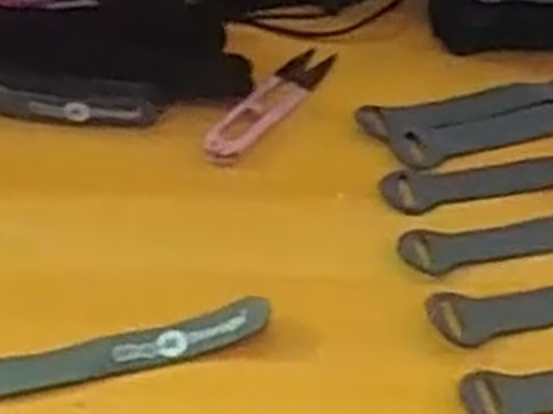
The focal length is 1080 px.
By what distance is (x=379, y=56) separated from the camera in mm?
583

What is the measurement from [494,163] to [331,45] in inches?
4.69

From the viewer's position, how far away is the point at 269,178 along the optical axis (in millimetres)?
521

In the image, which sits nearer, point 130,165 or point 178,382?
point 178,382

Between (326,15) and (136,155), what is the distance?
15.1cm

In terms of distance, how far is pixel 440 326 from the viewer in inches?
17.84

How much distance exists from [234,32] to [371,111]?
0.291ft

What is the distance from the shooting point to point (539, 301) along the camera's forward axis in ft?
1.54

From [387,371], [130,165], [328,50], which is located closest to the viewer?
[387,371]

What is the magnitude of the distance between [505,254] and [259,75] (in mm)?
164

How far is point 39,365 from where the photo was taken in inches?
17.99

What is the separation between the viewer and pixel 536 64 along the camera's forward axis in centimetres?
58.0

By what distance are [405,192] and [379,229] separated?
3.0 cm

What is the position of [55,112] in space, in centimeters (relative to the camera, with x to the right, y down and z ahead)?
(-11.4, -4.9, 55.1)

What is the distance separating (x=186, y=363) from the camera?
45.1cm

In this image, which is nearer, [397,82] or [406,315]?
[406,315]

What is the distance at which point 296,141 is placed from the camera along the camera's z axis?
1.760 feet

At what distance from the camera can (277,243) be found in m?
0.49

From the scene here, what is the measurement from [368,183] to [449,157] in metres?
0.05

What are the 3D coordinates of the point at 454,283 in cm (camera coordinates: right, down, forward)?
(7.7, 3.3, 47.1)

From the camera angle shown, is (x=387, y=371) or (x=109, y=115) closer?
(x=387, y=371)

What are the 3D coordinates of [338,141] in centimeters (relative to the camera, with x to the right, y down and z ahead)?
(3.1, -3.3, 53.6)

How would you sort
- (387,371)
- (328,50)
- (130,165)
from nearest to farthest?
(387,371)
(130,165)
(328,50)
